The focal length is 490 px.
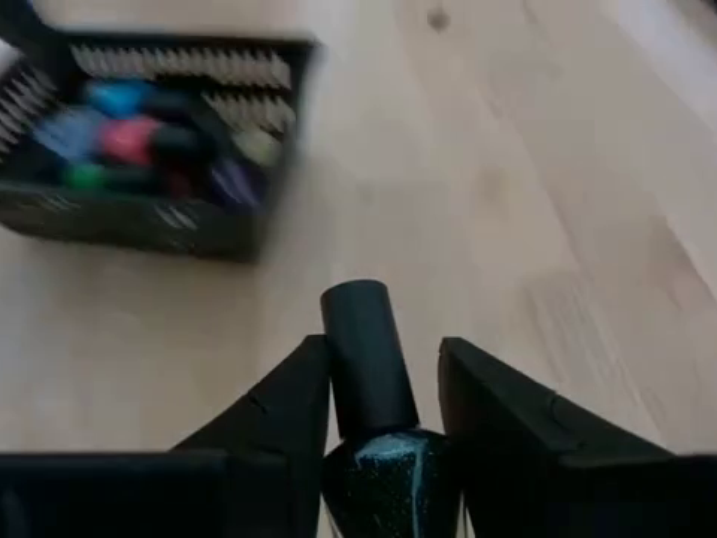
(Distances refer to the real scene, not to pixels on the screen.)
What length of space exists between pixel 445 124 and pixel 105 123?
16.9cm

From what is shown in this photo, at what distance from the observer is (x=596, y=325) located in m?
0.184

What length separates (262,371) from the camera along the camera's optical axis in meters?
0.178

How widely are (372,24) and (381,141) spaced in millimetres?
110

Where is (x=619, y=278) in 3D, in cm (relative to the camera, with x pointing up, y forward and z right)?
(-0.4, 19.4, 10.2)

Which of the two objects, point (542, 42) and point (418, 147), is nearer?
point (418, 147)

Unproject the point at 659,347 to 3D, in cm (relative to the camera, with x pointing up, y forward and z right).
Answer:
(-2.8, 17.7, 10.8)

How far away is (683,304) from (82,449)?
0.227 m

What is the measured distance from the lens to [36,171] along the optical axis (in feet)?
0.704

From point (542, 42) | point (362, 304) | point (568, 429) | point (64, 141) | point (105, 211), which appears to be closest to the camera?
point (568, 429)

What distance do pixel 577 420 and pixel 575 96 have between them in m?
0.235

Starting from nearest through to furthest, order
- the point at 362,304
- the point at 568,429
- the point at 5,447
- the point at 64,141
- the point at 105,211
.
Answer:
the point at 568,429
the point at 362,304
the point at 5,447
the point at 105,211
the point at 64,141

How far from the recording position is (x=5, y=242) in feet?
0.718

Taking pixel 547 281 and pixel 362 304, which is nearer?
pixel 362 304

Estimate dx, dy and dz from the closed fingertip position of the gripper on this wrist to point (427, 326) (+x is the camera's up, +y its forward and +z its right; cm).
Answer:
(-0.3, 7.7, 2.1)

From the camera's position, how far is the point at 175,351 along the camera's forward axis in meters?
0.184

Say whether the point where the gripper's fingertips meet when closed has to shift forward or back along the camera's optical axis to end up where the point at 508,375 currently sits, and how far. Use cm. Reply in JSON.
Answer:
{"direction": "back", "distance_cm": 2.5}

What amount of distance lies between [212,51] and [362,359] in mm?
201

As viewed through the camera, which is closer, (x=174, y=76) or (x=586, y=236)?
(x=586, y=236)

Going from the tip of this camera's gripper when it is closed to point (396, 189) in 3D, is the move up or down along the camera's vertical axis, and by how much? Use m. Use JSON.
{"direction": "up", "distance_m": 0.056}

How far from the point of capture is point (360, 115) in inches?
10.13

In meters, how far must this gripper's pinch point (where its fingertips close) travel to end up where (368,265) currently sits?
0.096

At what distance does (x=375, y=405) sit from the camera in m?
0.088

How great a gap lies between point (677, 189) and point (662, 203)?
1.2 cm

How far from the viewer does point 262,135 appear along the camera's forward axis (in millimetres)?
236

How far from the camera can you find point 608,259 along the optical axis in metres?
0.200

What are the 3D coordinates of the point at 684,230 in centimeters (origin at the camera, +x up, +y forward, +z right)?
(1.6, 20.6, 13.5)
